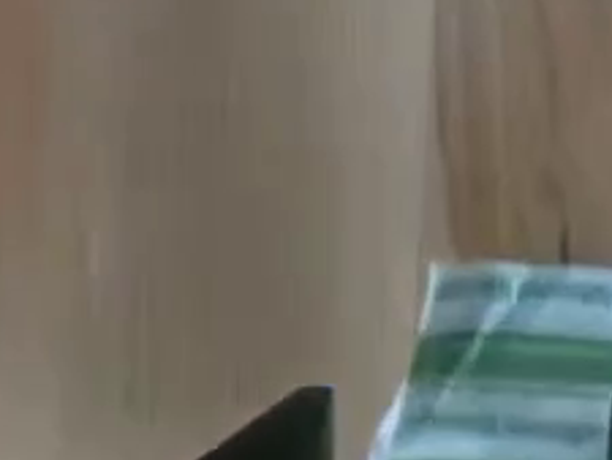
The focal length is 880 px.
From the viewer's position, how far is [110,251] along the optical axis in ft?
0.423

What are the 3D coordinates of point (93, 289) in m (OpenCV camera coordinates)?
(-0.030, 0.009, 0.130)

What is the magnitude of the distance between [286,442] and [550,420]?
50mm

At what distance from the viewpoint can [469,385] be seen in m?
0.123

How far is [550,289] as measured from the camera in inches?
4.78

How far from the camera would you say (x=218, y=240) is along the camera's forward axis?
0.417 feet

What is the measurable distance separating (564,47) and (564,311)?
0.037 m

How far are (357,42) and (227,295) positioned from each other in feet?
0.131

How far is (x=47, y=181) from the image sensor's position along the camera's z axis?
0.130m

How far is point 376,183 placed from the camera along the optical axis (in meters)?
0.124

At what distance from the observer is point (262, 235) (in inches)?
4.98

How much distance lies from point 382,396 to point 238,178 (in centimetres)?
3.7

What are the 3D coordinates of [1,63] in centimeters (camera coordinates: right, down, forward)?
(-4.2, -2.3, 12.9)

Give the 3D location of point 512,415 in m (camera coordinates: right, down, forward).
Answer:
(0.030, 0.027, 0.123)

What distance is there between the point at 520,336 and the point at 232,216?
0.145ft

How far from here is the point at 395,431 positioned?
12.5 centimetres

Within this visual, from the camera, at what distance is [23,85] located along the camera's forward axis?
129 millimetres
